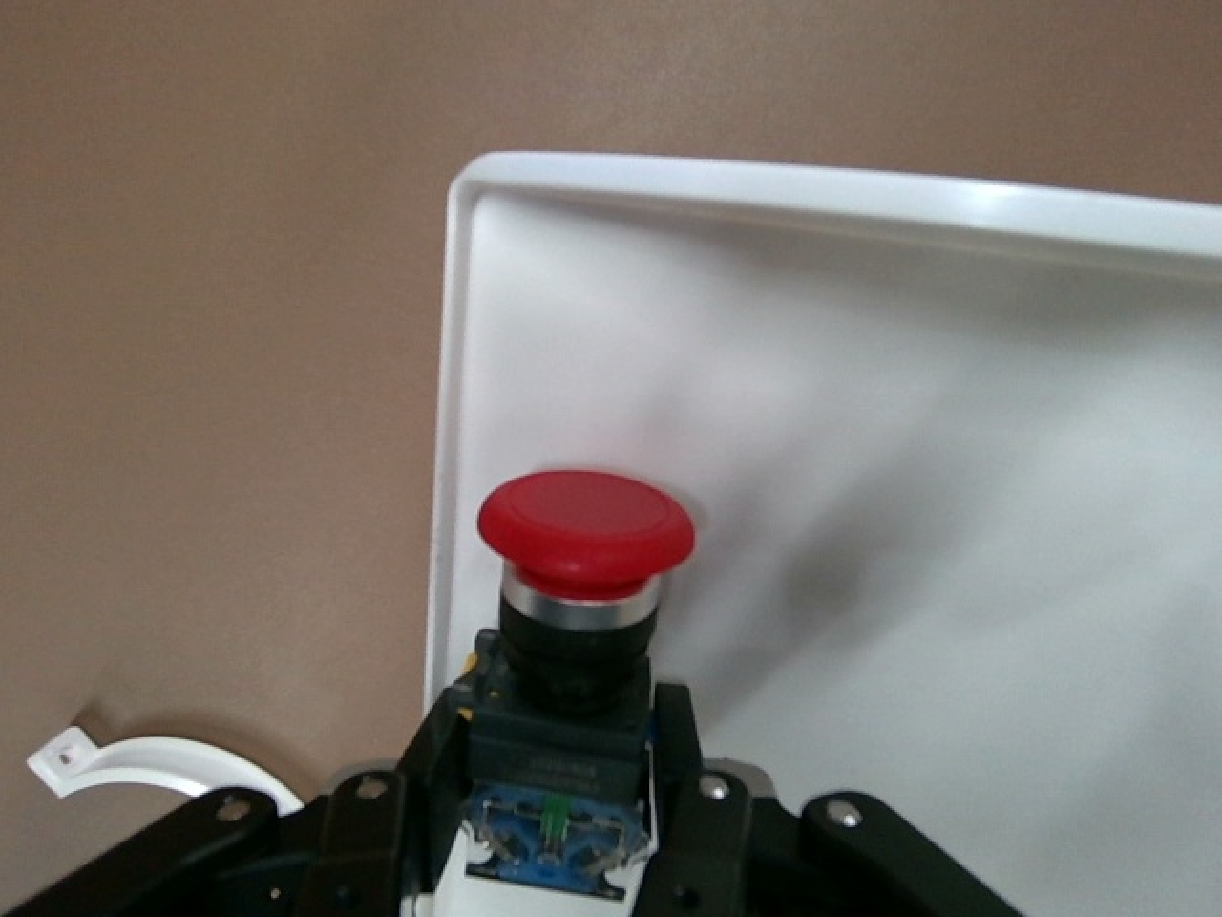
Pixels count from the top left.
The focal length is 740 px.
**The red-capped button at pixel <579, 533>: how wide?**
Approximately 0.038 metres.

